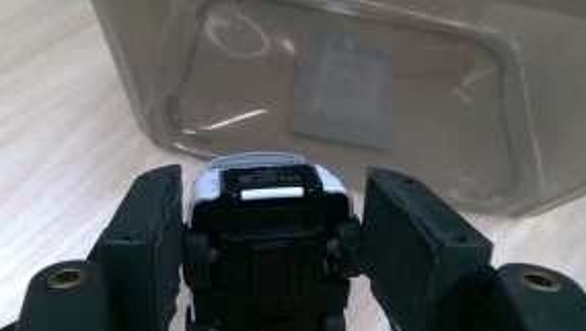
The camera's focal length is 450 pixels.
When you look at this photo, can you tell me which of the two, pixel <578, 305> or the toy car at <264, 264>, is positioned farther away from the camera that took it?
A) pixel <578, 305>
B) the toy car at <264, 264>
B) the toy car at <264, 264>
Pixel <580, 66> — depth?
A) 7.0 centimeters
B) 4.1 centimeters
C) 11.8 centimeters
C) 11.8 centimeters
Where along the depth axis is pixel <475, 188>, counting from the camera?
A) 69.5 centimeters
B) 19.2 centimeters
C) 36.5 centimeters
B) 19.2 centimeters
Could you figure out which of pixel <309, 192> and pixel <436, 177> is farther away?
A) pixel <436, 177>
B) pixel <309, 192>
A) pixel <436, 177>
distance from the toy car at <264, 264> to pixel <580, 66>?
A) 5.3 centimeters
B) 9.0 centimeters
B) 9.0 centimeters
From the camera, how far is pixel <17, 35>?
A) 91.0 centimeters
B) 44.8 centimeters
C) 22.0 centimeters
C) 22.0 centimeters
Can you measure pixel <309, 192> to pixel <436, 177>?
A) 2.5 centimeters
B) 10.4 centimeters
C) 5.1 centimeters
B) 10.4 centimeters
Please report the distance between the lens and pixel <554, 292>.
A) 20.6 centimeters
B) 11.9 centimeters
C) 35.8 centimeters
D) 6.9 centimeters
D) 6.9 centimeters
